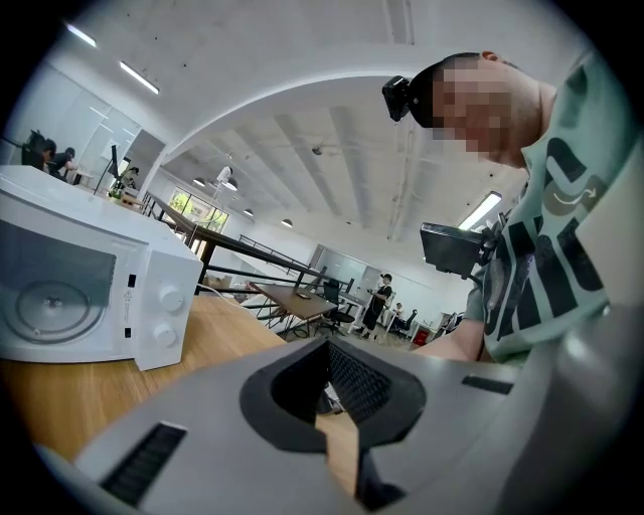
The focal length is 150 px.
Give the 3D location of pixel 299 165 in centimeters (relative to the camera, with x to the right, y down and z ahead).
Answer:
(-70.8, -271.6, 388.1)

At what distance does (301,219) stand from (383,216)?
10.392 ft

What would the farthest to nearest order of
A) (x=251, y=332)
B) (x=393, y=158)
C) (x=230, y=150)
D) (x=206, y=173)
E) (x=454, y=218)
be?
(x=206, y=173), (x=230, y=150), (x=454, y=218), (x=393, y=158), (x=251, y=332)

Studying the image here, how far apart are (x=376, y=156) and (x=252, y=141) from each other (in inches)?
128.42

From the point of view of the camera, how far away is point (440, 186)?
233.4 centimetres

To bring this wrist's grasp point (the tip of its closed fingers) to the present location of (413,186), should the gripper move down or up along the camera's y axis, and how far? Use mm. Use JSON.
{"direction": "up", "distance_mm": 1543}

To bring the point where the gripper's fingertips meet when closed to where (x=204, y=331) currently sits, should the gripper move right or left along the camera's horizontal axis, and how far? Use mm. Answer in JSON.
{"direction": "left", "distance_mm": 384}

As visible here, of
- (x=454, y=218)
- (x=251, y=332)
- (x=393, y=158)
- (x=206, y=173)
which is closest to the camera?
(x=251, y=332)

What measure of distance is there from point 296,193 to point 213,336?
18.045 ft

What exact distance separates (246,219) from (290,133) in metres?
4.34

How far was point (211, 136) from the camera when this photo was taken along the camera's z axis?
3099mm

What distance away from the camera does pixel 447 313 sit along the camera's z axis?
161.04 inches

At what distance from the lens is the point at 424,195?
282.4 cm

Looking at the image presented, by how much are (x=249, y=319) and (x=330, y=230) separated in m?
5.54

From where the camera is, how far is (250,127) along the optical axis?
9.317ft

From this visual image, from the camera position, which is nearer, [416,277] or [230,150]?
[230,150]

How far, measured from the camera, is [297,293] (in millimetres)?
1580

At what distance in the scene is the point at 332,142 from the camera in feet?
8.79

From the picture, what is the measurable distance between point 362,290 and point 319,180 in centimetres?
420.0

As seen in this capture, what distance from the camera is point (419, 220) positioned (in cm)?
379.8

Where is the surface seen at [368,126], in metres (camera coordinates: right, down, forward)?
(0.730, -2.221, 1.969)

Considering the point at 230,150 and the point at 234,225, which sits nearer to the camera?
the point at 230,150

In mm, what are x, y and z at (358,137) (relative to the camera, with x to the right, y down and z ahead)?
(624, -2250, 2285)

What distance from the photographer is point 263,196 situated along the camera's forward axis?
591.6 centimetres

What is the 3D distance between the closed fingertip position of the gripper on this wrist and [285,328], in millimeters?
2210

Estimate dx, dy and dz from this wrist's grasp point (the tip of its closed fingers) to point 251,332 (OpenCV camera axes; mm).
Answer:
(-290, 222, 413)

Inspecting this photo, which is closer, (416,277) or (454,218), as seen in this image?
(454,218)
